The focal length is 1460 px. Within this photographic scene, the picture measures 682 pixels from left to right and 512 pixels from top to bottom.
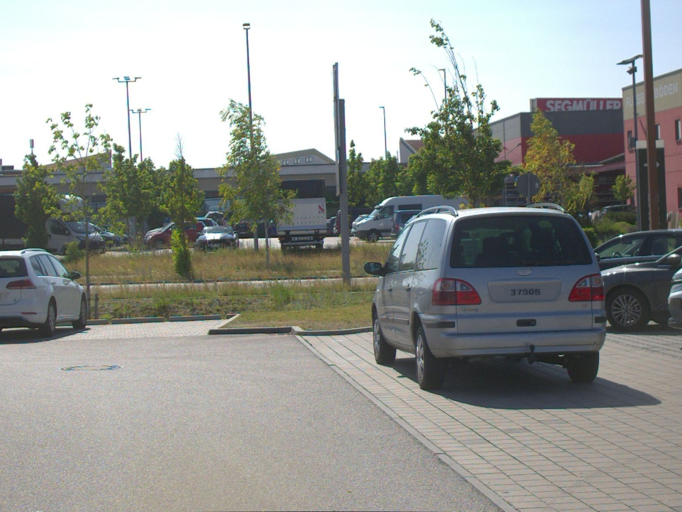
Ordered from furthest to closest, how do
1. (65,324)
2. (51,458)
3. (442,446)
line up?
(65,324), (442,446), (51,458)

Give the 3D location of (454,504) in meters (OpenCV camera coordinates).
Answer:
(0.64, 1.39, 8.25)

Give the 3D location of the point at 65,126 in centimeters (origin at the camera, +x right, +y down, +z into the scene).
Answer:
(-614, -285, 3238)

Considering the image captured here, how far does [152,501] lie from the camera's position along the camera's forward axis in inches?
326

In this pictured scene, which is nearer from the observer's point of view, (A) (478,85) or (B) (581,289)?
(B) (581,289)

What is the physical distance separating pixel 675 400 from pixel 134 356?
8053 mm

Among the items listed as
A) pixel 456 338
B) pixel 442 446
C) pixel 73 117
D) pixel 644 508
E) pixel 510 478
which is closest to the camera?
pixel 644 508

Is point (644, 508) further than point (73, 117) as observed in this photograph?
No

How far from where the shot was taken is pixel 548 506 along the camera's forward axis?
327 inches

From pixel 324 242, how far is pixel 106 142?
1418 inches

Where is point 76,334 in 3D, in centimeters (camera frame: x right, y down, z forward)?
(-446, 131, 2453)

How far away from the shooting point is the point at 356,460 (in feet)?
32.2

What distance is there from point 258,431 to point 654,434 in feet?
9.77

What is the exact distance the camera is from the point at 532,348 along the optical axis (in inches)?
527

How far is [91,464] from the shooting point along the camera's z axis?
971cm

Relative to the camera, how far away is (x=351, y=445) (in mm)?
10569

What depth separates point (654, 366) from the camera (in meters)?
16.0

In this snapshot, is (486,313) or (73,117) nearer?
(486,313)

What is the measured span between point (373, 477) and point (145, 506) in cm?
163

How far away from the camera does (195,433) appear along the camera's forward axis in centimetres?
1116

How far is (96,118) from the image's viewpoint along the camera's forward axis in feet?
106

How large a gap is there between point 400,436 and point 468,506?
2.88m

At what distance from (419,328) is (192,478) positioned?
5.91m
